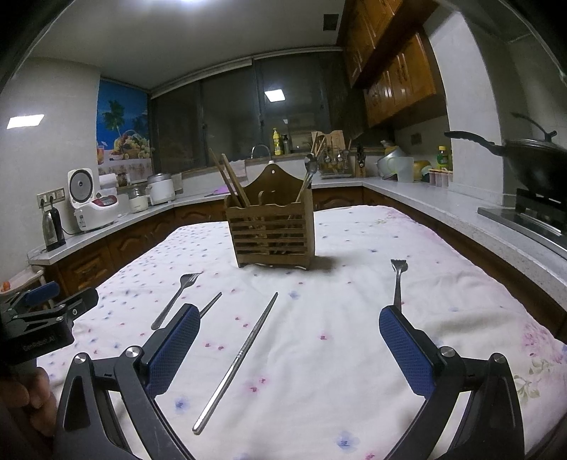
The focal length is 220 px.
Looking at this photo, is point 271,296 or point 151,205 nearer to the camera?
point 271,296

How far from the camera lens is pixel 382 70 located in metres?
1.085

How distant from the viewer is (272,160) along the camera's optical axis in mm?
1871

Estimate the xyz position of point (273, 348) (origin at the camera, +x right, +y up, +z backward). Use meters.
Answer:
(-0.015, -0.109, -0.208)

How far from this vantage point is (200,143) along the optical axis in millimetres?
2053

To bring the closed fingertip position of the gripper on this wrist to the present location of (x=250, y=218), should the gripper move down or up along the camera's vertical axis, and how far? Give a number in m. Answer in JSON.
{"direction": "up", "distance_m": 0.080}

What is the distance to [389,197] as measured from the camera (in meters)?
0.862

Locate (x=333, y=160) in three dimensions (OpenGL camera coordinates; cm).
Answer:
(37.0, 67.1, -166.8)

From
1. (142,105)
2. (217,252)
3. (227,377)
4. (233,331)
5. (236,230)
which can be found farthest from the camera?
(142,105)

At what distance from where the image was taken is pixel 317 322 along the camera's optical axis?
0.783 feet

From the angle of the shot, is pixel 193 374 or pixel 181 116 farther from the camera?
pixel 181 116

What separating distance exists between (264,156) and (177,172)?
3.441 feet

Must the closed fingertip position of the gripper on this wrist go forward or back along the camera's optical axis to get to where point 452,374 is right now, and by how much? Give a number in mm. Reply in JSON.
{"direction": "back", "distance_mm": 80}

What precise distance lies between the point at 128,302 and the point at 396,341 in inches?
15.90

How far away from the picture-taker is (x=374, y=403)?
0.420 ft

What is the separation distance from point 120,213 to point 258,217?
5.701 feet

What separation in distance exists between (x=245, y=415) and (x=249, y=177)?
1.999m

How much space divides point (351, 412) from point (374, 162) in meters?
1.980

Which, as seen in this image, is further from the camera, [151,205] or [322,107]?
[322,107]

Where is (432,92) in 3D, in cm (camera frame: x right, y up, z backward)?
(65.8, 68.7, -64.7)

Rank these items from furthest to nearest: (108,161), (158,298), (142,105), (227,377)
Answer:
1. (142,105)
2. (108,161)
3. (158,298)
4. (227,377)

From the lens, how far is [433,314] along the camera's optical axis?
0.207 meters

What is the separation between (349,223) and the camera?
23.91 inches

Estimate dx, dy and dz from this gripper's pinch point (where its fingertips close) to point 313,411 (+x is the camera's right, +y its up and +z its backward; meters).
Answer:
(0.019, -0.095, -0.002)

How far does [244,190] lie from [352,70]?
75.05 inches

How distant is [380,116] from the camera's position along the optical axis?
4.666 feet

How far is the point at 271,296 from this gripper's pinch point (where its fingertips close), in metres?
0.181
